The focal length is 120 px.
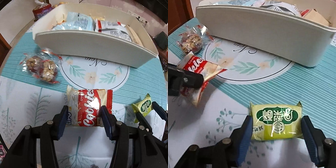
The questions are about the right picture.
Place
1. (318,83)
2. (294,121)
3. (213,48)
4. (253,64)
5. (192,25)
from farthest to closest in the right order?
(192,25) → (213,48) → (253,64) → (318,83) → (294,121)

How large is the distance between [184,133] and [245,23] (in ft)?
0.637

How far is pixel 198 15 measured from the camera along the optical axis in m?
0.226

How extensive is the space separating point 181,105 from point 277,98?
155mm

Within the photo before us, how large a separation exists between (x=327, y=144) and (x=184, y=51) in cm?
26.9

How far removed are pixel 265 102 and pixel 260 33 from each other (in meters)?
0.109

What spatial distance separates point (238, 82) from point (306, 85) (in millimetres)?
104

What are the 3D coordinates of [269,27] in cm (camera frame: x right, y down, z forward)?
(2.2, -8.4, 16.1)

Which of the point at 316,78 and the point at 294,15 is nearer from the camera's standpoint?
the point at 294,15

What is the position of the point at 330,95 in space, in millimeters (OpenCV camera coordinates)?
(120, 18, 152)

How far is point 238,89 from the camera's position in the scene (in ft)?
0.574

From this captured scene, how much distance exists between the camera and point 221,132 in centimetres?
14.1

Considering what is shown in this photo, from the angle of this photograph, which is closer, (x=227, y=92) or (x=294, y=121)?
(x=294, y=121)

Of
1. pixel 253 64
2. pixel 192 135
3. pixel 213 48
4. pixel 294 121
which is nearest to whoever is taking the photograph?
pixel 294 121

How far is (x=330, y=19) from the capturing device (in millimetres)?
243

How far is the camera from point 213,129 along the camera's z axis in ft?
0.474

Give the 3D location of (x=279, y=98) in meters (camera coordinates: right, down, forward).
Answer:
(0.038, 0.020, 0.159)

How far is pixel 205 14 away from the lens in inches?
8.35

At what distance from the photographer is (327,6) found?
9.33 inches

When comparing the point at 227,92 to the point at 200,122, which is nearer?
the point at 200,122

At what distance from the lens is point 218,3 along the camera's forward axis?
0.647ft

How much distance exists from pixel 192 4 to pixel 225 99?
206.9 cm

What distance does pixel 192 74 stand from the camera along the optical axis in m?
0.116
